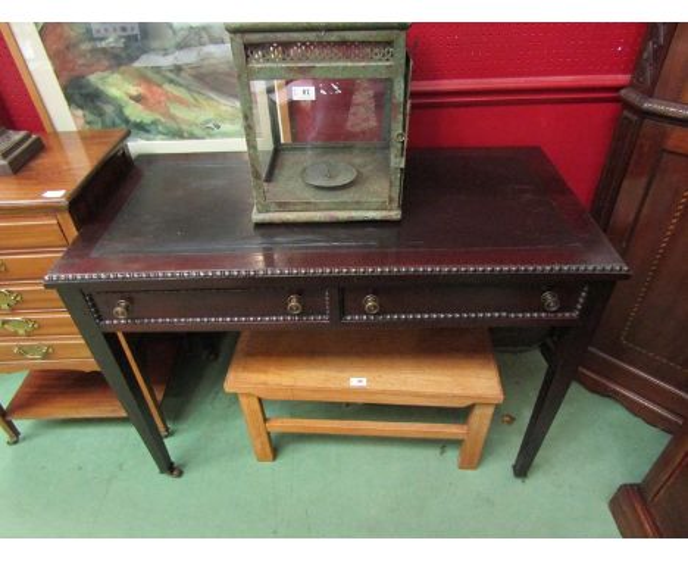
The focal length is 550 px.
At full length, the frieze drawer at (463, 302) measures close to 0.444m.
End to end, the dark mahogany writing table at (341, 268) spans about 1.069m.
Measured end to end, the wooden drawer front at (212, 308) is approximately 0.428m.
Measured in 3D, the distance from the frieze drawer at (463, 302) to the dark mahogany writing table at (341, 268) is 0.239m.
